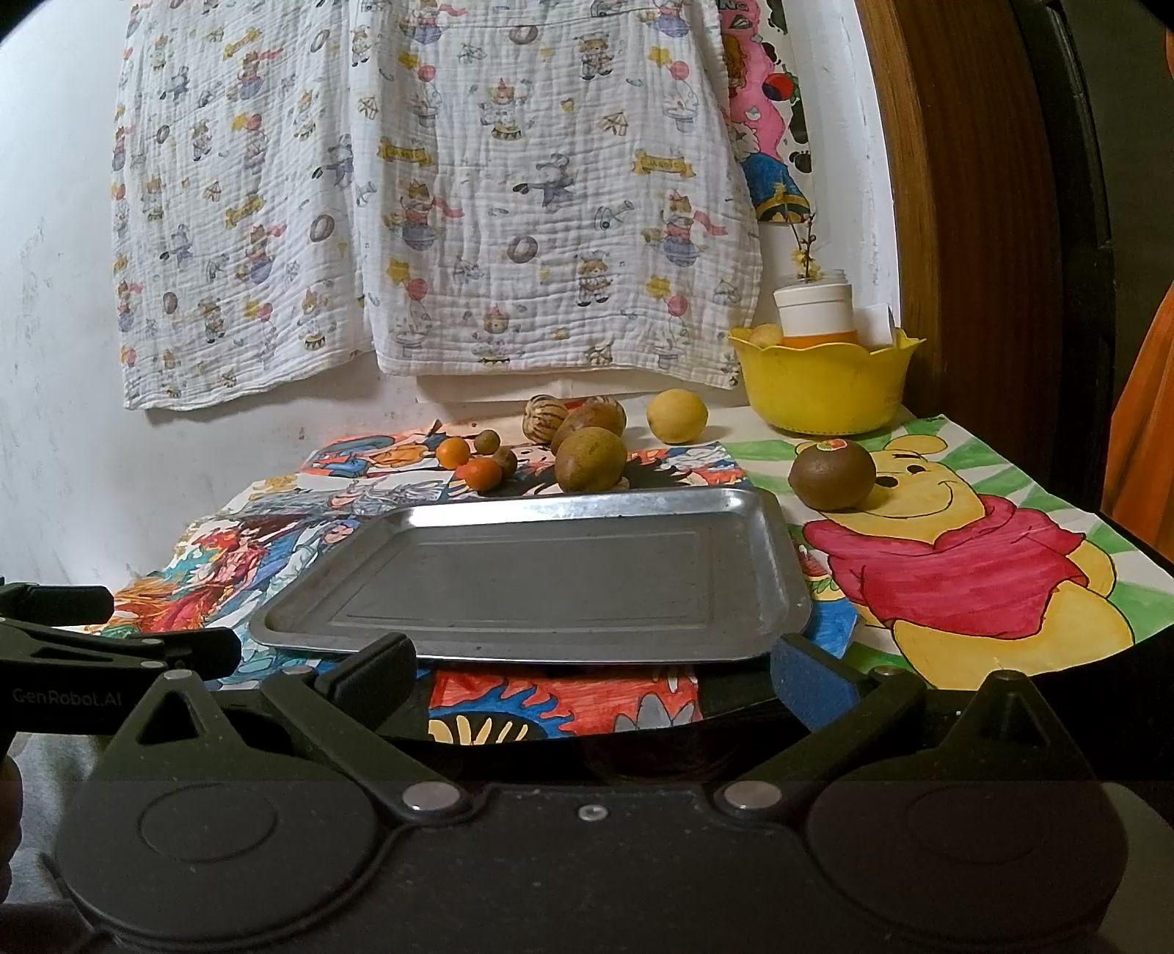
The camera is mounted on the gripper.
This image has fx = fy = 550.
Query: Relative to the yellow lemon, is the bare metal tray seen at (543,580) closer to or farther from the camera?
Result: Closer.
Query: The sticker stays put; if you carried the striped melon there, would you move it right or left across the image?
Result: Right.
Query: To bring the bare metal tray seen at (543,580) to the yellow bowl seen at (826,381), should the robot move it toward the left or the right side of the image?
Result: Right.
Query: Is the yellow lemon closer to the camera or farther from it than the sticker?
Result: Farther.
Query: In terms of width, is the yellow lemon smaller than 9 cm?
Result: Yes.
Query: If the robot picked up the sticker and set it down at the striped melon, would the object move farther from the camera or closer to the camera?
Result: Farther.
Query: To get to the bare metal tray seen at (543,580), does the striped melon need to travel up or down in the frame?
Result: Down.
